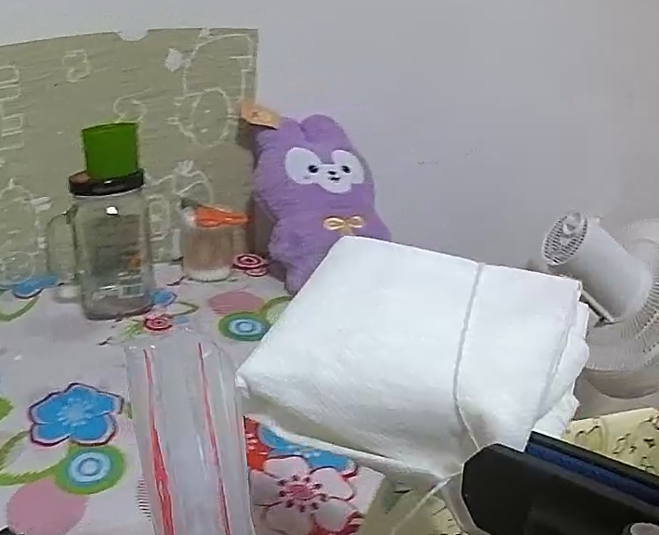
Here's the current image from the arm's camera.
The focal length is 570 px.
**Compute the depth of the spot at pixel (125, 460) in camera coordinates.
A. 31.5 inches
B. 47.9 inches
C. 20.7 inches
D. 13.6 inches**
D. 13.6 inches

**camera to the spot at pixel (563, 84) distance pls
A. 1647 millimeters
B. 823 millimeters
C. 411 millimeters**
B. 823 millimeters

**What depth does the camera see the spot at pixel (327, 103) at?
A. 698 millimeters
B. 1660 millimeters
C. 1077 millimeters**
A. 698 millimeters

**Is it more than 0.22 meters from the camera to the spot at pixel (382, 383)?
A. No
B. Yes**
A. No

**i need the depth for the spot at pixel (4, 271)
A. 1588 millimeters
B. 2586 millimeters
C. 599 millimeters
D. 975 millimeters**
C. 599 millimeters

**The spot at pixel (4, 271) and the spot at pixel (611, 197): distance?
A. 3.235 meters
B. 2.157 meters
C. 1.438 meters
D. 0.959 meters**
D. 0.959 meters

